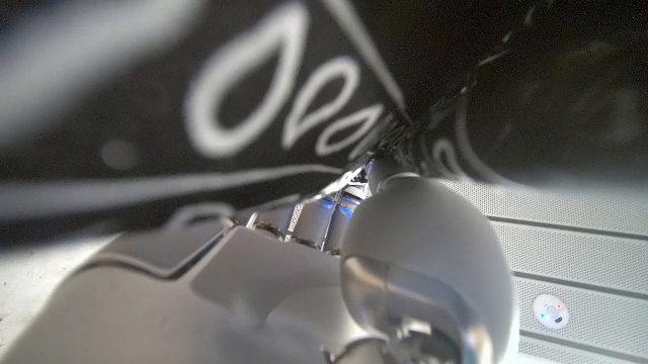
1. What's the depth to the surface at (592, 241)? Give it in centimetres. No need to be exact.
About 90 cm.
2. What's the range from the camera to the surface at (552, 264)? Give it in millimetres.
I'd say 897 mm.
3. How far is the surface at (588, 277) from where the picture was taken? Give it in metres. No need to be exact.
I'd say 0.87 m.
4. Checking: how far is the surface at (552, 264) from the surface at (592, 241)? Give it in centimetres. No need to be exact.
That's roughly 18 cm.
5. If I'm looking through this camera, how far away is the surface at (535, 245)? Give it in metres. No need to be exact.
Approximately 0.91 m.
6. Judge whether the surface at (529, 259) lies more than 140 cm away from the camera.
no
